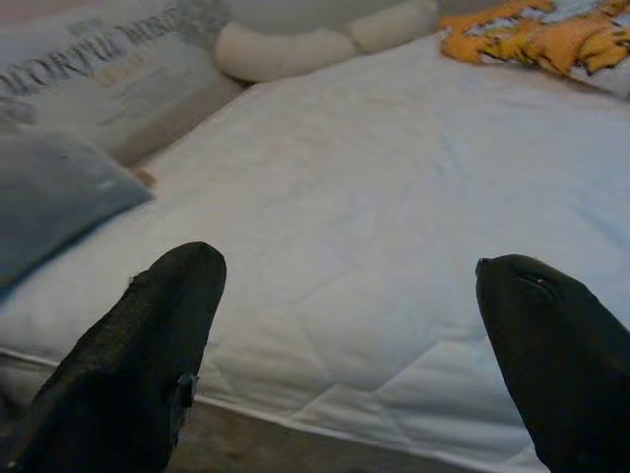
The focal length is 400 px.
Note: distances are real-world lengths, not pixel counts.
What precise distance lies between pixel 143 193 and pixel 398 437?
653 millimetres

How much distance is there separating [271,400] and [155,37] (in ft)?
3.762

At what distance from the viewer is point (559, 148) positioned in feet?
1.595

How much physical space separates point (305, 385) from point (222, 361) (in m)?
0.100

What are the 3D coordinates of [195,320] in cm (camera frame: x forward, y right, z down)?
(8.2, -2.5, 1.7)

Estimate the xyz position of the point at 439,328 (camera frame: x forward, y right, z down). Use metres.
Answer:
(0.356, 0.106, 0.081)

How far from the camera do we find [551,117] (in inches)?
21.80

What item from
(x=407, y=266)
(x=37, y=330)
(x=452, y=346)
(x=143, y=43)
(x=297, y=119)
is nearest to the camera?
(x=452, y=346)

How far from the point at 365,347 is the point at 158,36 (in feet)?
3.876

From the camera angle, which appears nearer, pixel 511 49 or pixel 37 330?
pixel 37 330

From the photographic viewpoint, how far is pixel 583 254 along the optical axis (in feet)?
1.146

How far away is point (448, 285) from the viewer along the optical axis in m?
0.378

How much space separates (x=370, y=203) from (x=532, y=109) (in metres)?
0.294

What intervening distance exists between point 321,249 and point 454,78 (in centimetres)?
54.8

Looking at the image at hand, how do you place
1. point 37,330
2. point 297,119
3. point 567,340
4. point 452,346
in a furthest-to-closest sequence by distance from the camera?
1. point 297,119
2. point 37,330
3. point 452,346
4. point 567,340

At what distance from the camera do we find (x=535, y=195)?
0.432m

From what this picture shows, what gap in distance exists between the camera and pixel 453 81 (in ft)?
2.649

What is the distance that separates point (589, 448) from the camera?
0.064 m

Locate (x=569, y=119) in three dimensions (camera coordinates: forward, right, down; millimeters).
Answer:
(532, 332, -156)

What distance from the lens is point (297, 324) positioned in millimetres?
413

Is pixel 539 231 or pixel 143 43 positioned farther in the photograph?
pixel 143 43

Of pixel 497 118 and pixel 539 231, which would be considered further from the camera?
pixel 497 118

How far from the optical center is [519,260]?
0.286ft
